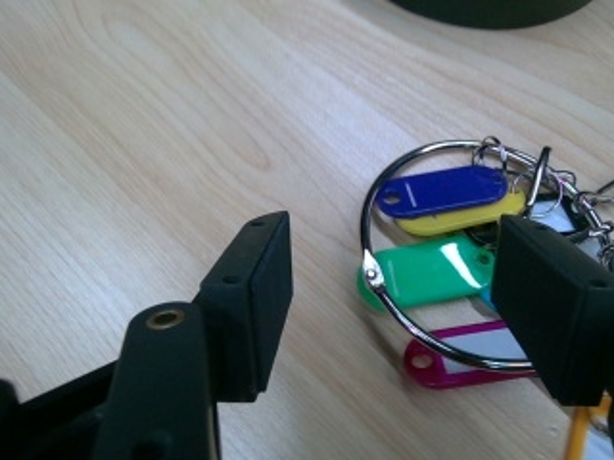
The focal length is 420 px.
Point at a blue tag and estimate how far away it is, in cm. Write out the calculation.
Location: (442, 188)
Edge pixels: (376, 203), (505, 180)
Size in pixels = √((505 − 376)² + (203 − 180)²) = 131 px
True size ≈ 4.7 cm
Depth = focal length × true size / size in pixels = 420 × 4.7 / 131 = 15.1 cm
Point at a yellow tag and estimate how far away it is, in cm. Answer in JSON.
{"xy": [451, 225], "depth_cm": 14.2}
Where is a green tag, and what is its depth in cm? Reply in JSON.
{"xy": [426, 269], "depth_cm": 14.2}
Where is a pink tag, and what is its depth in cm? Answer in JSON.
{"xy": [428, 372], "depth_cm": 12.8}
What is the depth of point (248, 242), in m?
0.09
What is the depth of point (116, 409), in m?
0.05
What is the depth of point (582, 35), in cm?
18.6
